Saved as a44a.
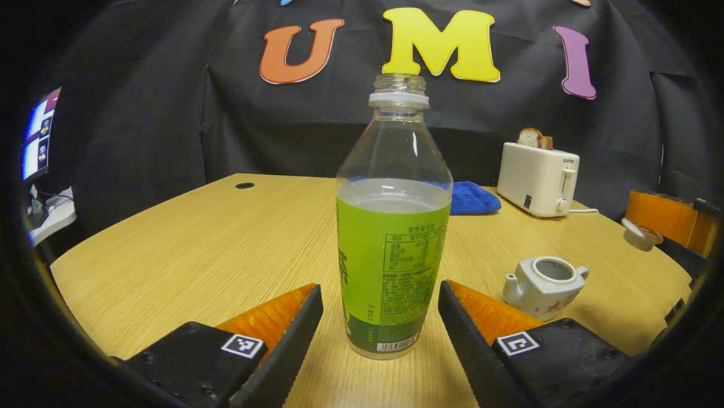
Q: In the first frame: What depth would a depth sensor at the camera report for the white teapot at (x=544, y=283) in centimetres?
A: About 12.5 cm
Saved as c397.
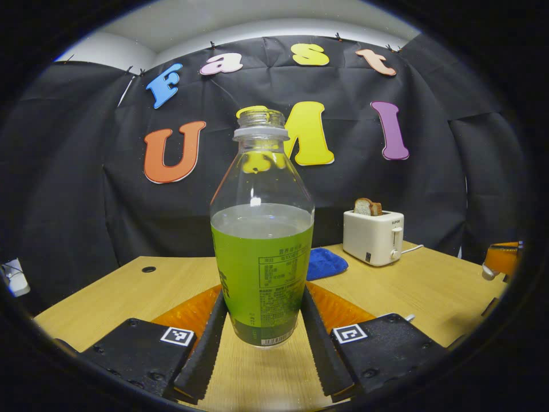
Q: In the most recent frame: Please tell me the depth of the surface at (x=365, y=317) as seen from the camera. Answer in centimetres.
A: About 7.7 cm
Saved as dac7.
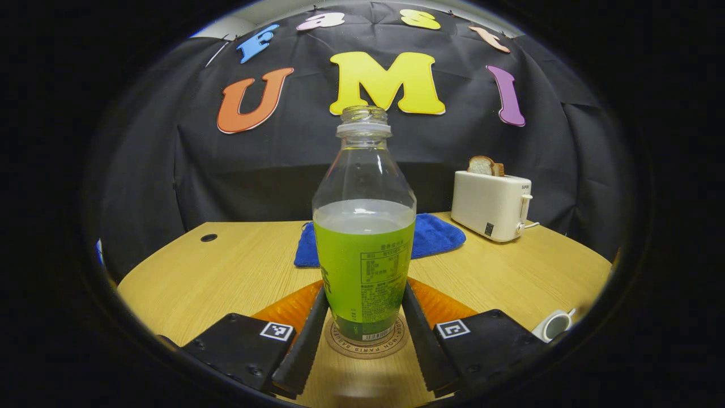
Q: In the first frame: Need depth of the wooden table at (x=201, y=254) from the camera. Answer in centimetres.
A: About 25.0 cm
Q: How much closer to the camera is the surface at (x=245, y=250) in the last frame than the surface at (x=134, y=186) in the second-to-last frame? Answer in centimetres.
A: 29.3 cm
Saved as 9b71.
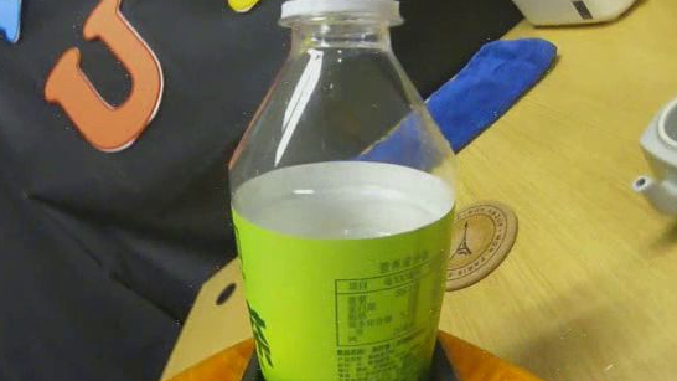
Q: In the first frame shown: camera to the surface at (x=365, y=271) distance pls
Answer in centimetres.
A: About 10.7 cm
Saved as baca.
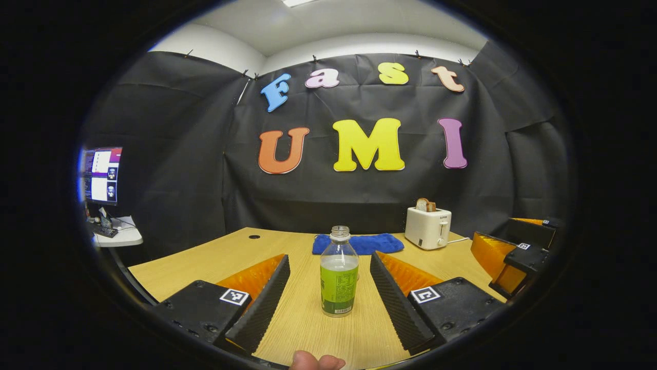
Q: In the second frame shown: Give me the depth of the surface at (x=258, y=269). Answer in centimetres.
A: About 8.7 cm
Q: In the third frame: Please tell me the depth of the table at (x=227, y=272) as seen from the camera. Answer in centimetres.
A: About 21.0 cm
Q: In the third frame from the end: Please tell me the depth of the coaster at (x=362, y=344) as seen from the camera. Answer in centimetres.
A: About 11.3 cm
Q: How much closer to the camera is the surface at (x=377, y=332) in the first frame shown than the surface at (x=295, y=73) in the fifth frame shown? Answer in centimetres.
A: 73.1 cm
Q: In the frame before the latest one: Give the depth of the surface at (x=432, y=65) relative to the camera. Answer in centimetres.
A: About 57.4 cm
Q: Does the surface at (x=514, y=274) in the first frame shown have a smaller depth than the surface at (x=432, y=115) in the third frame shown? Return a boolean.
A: True
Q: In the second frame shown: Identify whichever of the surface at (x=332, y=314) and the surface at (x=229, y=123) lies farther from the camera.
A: The surface at (x=229, y=123)
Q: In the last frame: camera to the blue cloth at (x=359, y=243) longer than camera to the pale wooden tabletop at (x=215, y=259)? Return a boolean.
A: True
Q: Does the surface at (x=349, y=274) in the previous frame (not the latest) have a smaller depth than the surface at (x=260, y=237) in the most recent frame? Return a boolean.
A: True
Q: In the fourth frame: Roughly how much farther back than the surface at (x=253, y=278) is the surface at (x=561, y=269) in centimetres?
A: About 10.3 cm
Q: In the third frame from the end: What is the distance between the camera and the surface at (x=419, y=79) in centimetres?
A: About 39.1 cm
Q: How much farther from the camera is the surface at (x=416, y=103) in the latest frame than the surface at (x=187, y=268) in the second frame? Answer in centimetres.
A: 18.4 cm
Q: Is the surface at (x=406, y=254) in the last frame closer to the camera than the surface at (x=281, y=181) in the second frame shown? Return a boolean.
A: False
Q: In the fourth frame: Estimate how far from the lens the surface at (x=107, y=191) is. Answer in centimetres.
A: About 70.8 cm
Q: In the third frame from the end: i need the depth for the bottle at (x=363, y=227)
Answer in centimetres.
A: About 8.5 cm
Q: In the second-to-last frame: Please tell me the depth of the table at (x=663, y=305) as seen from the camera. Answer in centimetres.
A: About 13.3 cm
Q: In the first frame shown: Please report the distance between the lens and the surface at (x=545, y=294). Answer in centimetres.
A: About 11.8 cm
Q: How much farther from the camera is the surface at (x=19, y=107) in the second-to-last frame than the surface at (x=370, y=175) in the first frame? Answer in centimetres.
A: 54.6 cm
